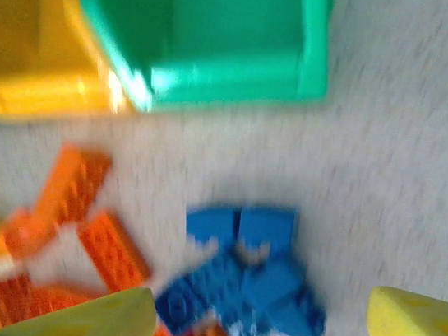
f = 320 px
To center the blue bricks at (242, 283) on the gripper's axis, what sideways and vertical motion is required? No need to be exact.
Left 1 centimetre, then down 7 centimetres.
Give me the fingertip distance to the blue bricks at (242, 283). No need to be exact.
11 centimetres.
